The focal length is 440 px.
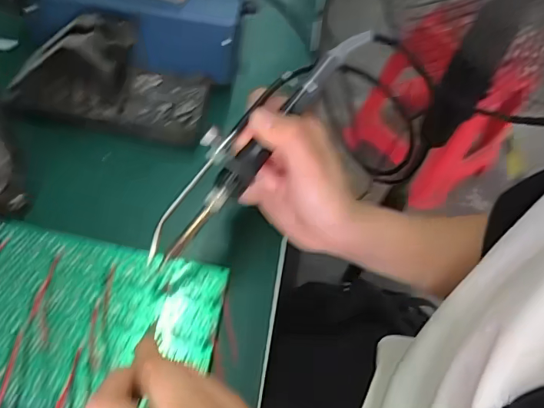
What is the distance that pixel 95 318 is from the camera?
0.828 ft

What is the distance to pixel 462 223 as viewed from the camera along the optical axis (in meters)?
0.370

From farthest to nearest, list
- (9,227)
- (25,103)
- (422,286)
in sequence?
1. (422,286)
2. (25,103)
3. (9,227)

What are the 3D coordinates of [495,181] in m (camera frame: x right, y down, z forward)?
(0.696, -0.071, 1.440)

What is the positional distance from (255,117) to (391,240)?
0.139 m

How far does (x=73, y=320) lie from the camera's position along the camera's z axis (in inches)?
9.81

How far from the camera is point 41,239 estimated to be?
272 mm

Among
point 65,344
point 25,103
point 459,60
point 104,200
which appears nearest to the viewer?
point 65,344

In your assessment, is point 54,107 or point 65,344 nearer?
point 65,344

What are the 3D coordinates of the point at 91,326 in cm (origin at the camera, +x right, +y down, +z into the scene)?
(-10.5, 7.1, 25.0)

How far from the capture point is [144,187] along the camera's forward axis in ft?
1.324

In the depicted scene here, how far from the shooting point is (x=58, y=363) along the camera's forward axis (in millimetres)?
235

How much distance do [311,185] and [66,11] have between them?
0.841 feet

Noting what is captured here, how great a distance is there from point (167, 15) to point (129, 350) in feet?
0.846

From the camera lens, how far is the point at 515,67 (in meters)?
0.543

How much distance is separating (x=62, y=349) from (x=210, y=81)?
10.15 inches

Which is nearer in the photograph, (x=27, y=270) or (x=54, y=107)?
(x=27, y=270)

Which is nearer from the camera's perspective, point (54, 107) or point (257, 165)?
point (257, 165)

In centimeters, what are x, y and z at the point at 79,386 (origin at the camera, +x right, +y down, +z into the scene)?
(-10.4, 9.8, 23.0)

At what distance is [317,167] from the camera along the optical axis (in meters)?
0.274

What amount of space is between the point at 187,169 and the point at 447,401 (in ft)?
0.873

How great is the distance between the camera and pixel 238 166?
0.266 meters

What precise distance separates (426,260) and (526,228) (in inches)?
2.96
